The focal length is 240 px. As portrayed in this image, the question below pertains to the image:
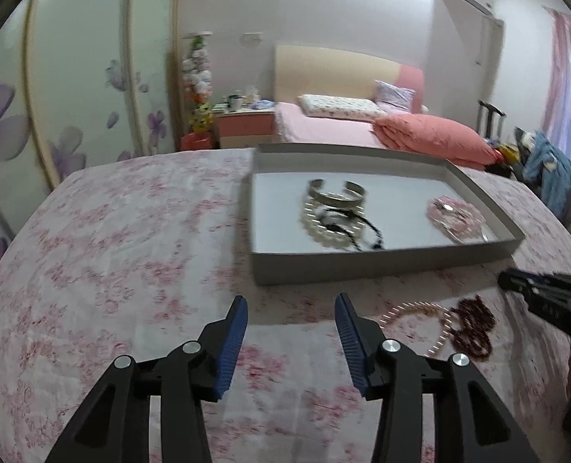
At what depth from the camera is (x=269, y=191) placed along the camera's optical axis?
27.8 cm

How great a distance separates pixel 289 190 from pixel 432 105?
8.919 feet

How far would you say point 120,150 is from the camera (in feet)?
3.45

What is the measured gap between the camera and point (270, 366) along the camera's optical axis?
130 millimetres

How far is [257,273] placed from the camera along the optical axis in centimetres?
16.7

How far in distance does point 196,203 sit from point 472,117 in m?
3.34

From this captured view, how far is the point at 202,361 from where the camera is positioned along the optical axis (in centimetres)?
6.4

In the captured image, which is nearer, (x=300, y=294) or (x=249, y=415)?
(x=249, y=415)

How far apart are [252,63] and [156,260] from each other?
2138mm

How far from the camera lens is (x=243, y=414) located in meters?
0.11

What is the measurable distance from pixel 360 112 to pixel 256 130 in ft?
2.74

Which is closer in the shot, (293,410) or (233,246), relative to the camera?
(293,410)

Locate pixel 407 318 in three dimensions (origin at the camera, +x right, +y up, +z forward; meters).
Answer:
(0.092, -0.065, 0.157)

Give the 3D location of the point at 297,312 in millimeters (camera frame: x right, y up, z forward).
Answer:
(8, -56, 162)

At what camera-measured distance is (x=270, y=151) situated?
1.025 ft

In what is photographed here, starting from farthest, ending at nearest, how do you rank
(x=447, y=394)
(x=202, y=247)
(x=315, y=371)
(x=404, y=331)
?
(x=202, y=247) > (x=404, y=331) > (x=315, y=371) > (x=447, y=394)

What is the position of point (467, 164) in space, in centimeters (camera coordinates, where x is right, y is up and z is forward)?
(107.2, 41.2, 109.0)

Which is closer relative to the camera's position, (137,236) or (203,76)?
(137,236)

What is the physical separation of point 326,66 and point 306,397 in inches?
89.14

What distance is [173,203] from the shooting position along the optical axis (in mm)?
258

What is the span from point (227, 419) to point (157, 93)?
193.1cm

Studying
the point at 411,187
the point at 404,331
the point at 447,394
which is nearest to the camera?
the point at 447,394

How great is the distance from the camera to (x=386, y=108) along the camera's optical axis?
178.7cm
